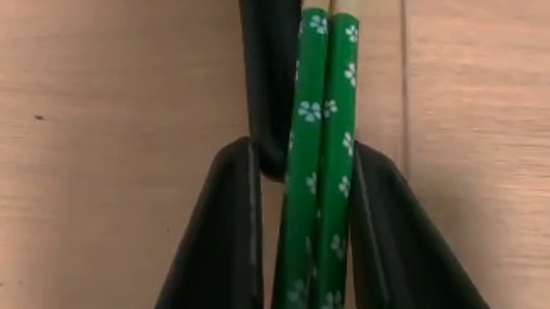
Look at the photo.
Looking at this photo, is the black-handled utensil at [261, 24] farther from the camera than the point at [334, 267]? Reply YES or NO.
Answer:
YES
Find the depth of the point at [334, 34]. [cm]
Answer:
around 13.9 cm
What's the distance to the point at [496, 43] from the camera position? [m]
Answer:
around 0.163 m
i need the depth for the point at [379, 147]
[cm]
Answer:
around 15.0 cm
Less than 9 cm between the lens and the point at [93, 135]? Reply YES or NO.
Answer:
NO
